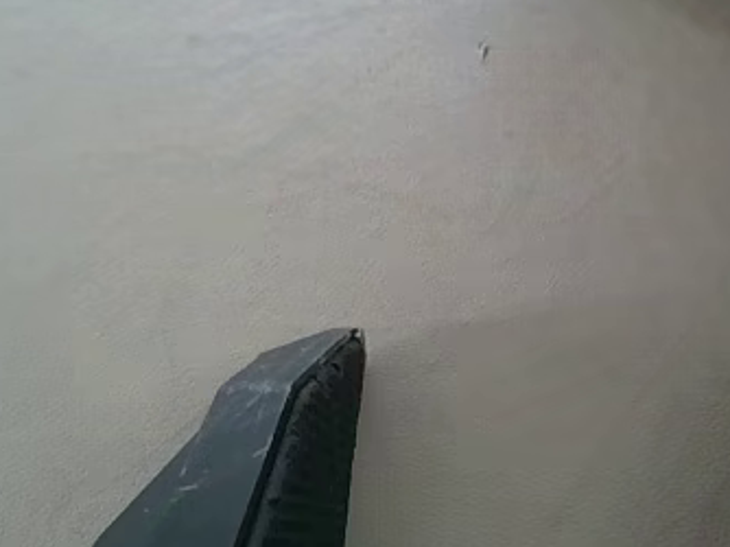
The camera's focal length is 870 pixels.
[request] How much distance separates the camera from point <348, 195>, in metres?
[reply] ~0.123 metres
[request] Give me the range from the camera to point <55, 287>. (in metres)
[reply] ~0.121 metres
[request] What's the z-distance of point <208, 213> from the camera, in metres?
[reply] ~0.125 metres
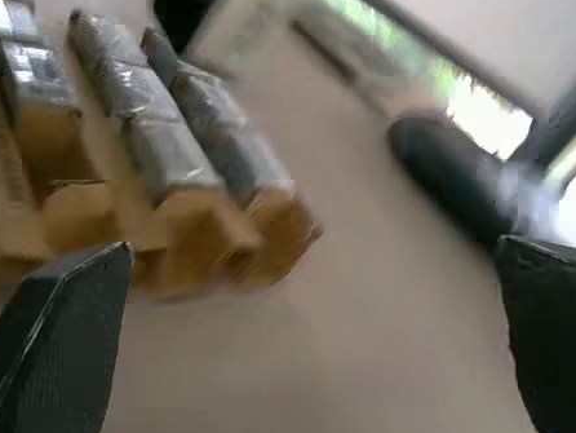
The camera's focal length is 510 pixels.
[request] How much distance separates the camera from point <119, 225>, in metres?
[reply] ~0.188 metres
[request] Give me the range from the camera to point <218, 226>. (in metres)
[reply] ~0.222 metres
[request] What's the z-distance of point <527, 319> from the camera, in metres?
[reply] ~0.091 metres
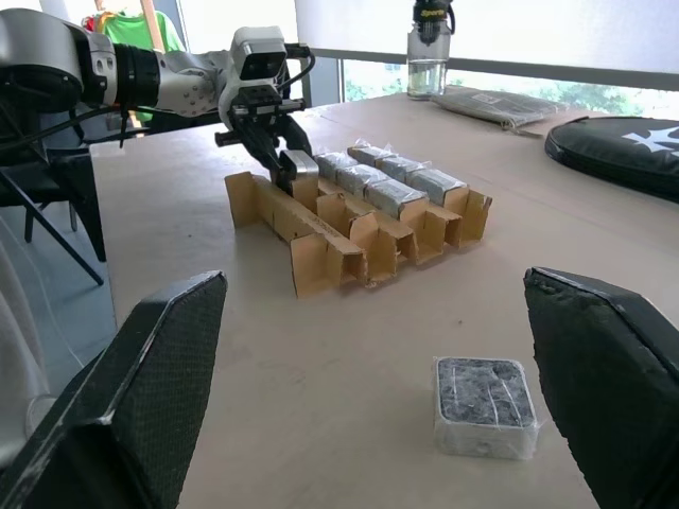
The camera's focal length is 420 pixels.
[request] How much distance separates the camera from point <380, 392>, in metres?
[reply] ~0.227 metres
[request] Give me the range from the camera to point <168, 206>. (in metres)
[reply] ~0.473 metres
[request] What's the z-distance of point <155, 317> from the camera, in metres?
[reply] ~0.071 metres
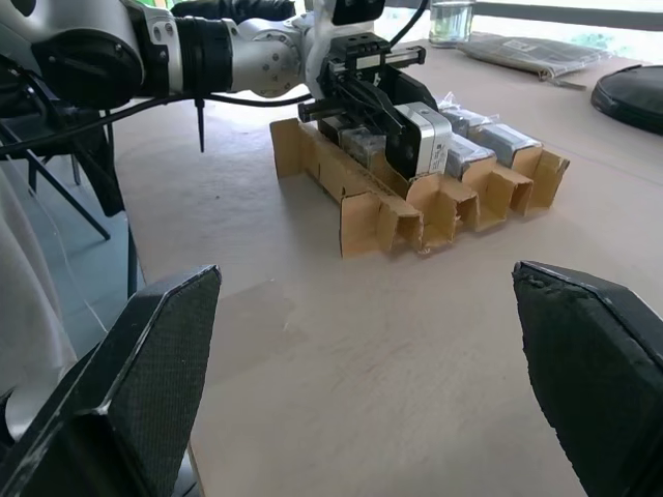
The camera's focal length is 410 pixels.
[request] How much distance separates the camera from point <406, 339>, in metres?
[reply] ~0.219 metres
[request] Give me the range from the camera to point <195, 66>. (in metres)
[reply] ~0.336 metres
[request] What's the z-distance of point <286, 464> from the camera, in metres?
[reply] ~0.168 metres
